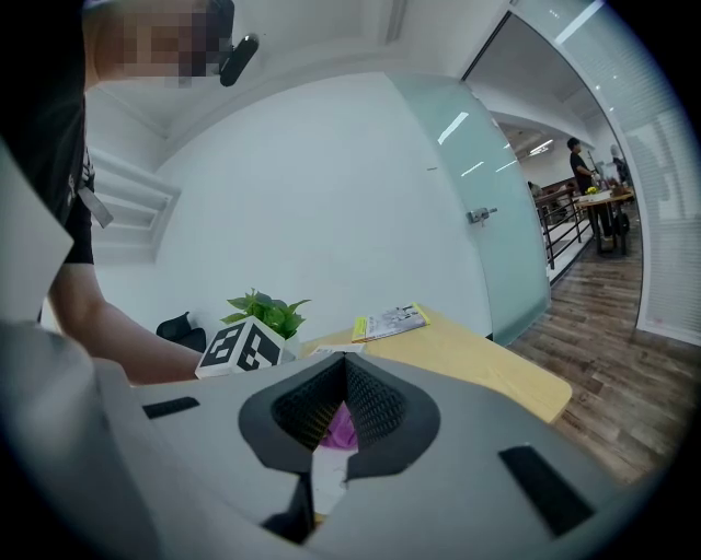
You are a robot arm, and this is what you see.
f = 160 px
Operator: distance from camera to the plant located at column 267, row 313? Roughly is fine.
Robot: 46 cm
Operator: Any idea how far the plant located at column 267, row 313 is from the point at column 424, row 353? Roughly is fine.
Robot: 45 cm
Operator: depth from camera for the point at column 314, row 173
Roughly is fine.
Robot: 94 cm
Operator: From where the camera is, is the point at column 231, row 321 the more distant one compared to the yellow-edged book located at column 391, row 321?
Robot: no
